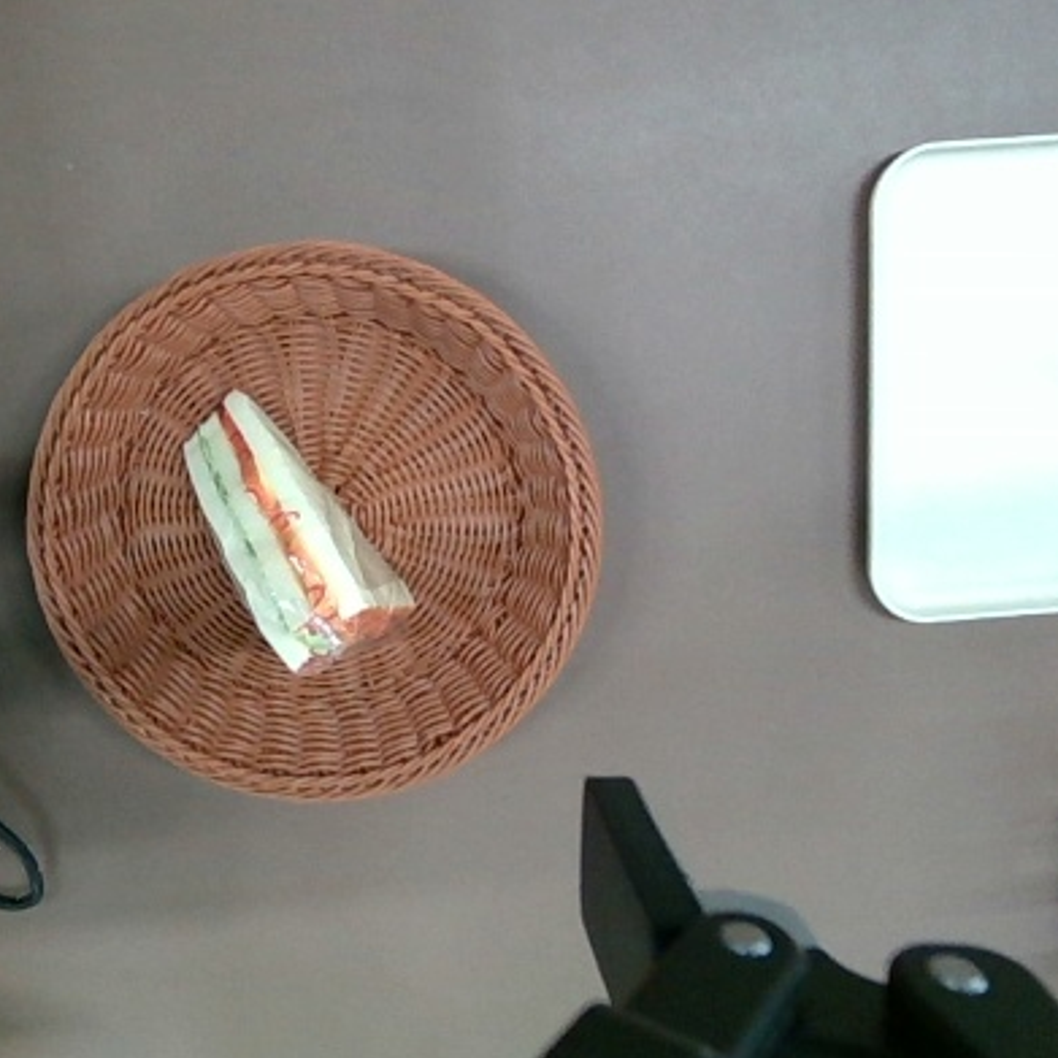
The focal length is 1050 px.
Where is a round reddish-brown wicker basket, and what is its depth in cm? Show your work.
Position in the image: (461, 363)
Edges: (27, 506), (602, 536)
Size in pixels = √((602 − 27)² + (536 − 506)²) = 576 px
Actual size ≈ 29.3 cm
Distance from the camera = focal length × actual size / size in pixels = 1050 × 29.3 / 576 = 53.4 cm
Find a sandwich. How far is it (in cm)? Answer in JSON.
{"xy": [296, 539], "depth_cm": 48.9}
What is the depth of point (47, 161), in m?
0.555
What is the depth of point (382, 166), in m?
0.557
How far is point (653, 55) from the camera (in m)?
0.548
